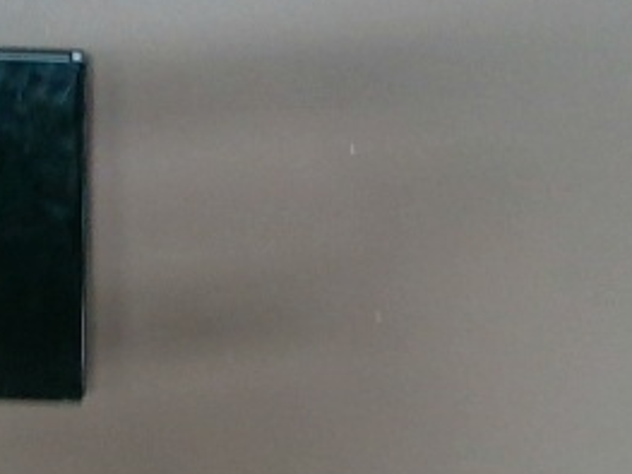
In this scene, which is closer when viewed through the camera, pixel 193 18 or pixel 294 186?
pixel 193 18

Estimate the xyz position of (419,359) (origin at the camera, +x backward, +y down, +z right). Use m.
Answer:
(-0.446, 0.059, 0.048)

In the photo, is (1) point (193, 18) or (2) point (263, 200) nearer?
(1) point (193, 18)

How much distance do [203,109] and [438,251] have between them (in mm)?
124

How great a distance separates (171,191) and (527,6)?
167mm

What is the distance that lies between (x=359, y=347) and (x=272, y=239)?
68 millimetres

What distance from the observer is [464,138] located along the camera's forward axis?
420 mm

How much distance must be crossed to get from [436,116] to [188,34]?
0.112 m

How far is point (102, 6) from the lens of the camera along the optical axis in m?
0.379

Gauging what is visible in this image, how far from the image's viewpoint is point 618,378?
466mm

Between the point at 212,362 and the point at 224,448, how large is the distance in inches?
1.82

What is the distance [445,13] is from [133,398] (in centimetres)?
21.9

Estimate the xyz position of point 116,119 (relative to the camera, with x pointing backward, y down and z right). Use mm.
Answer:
(-393, -50, -85)

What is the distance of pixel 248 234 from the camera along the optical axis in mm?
416

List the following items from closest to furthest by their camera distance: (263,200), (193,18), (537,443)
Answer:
(193,18) → (263,200) → (537,443)

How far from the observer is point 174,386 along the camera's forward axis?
430 mm

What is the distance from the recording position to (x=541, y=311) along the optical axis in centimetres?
44.9

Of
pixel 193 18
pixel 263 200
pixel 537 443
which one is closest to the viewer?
pixel 193 18

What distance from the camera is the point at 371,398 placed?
448mm

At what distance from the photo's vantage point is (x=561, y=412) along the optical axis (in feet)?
1.529

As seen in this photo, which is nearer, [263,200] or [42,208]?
[42,208]

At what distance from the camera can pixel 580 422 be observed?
469 millimetres

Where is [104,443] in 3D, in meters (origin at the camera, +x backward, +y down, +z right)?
(-0.432, 0.099, -0.101)
